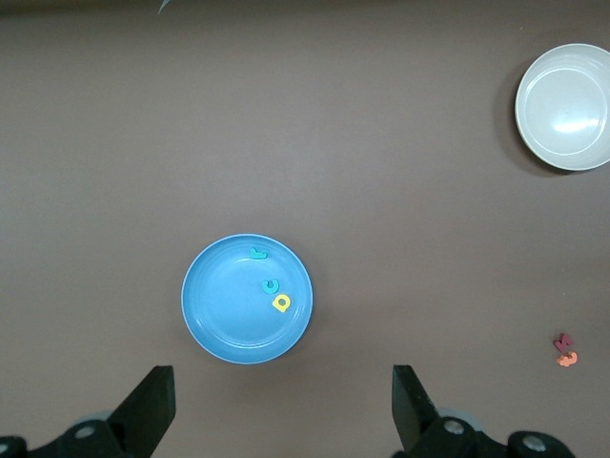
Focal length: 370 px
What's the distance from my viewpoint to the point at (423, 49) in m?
0.580
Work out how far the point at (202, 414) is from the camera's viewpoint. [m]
0.583
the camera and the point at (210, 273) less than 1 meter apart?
Yes.
